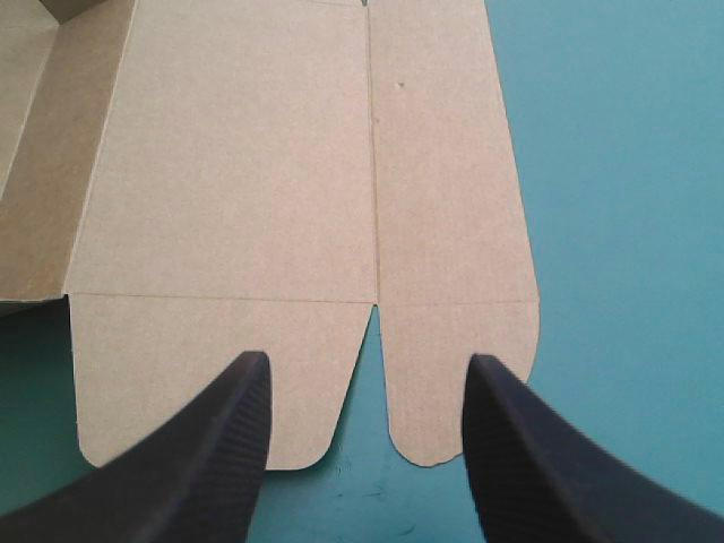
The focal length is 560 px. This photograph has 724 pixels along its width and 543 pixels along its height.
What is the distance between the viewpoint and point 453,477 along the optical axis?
0.30m

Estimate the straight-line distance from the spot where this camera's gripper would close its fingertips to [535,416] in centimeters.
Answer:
4.1

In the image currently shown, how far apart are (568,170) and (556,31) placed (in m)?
0.14

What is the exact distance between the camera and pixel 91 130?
1.330 feet

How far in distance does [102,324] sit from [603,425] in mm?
286

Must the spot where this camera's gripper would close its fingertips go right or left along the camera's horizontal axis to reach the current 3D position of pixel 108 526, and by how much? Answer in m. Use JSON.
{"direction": "left", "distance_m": 0.028}

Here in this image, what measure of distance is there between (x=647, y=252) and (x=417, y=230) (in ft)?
0.47

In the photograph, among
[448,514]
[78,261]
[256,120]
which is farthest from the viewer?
[256,120]

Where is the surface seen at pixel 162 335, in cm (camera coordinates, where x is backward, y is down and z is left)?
(-32.3, 5.2, 11.4)

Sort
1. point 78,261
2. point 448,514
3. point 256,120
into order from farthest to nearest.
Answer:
point 256,120
point 78,261
point 448,514

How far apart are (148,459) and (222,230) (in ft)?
0.98

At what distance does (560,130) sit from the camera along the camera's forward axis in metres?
0.40

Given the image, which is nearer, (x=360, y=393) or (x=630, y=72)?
(x=360, y=393)

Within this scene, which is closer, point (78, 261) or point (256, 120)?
point (78, 261)

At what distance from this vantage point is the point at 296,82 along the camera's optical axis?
43.9 centimetres

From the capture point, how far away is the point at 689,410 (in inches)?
12.10

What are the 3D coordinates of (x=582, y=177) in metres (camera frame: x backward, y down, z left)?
(-0.384, -0.047, -0.151)

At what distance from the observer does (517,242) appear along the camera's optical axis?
0.36 metres

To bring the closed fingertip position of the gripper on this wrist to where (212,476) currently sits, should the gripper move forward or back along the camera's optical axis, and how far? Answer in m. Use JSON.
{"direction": "back", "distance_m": 0.042}

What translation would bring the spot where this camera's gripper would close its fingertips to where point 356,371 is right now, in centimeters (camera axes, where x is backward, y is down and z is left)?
(-20.6, 4.2, 0.4)

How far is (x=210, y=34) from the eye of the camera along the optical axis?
0.46m

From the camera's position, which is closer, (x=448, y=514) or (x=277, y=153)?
(x=448, y=514)

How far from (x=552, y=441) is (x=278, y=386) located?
24.4cm

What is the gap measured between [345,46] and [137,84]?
165 millimetres

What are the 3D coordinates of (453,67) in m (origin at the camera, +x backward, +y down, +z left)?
(-0.438, -0.139, -0.072)

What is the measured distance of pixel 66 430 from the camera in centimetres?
32.3

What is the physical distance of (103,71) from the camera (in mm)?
439
